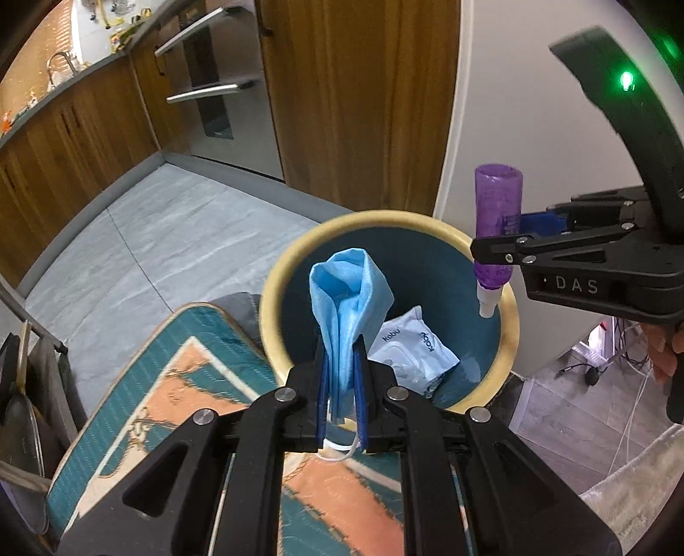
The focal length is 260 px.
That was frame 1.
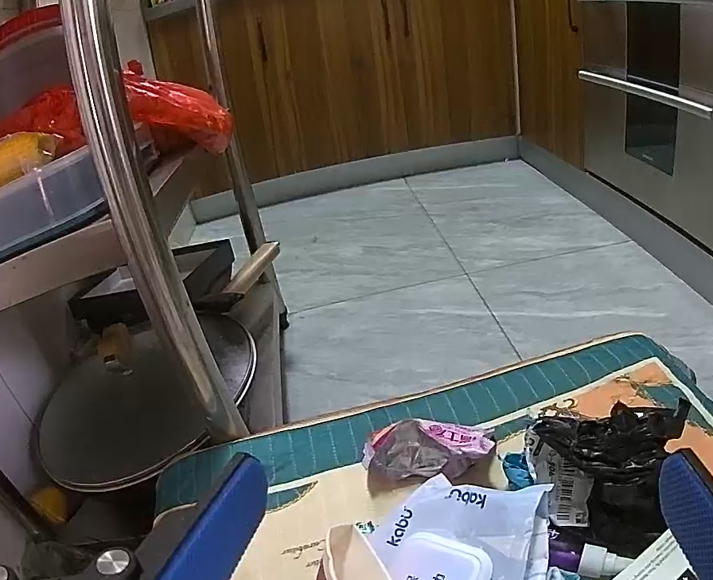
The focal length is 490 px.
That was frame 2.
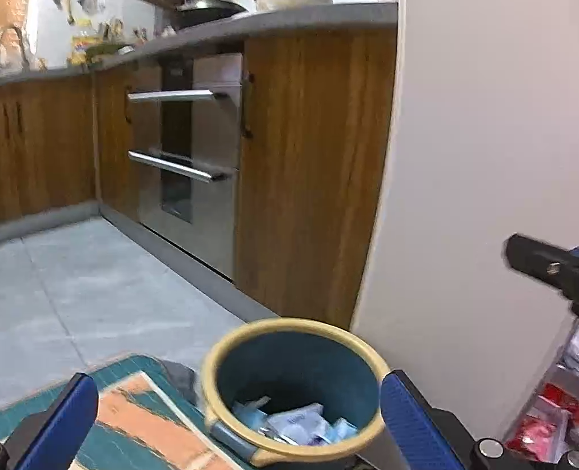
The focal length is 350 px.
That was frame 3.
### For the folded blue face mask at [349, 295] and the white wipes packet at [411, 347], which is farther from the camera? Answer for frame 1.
The white wipes packet.

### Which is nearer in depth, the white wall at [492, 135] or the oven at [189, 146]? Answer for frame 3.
The white wall.

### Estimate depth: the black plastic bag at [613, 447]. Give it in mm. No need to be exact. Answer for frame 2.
About 262 mm.

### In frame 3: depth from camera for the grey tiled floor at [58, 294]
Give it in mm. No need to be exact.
About 955 mm.

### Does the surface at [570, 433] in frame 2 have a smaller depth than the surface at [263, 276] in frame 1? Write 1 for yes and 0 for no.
1

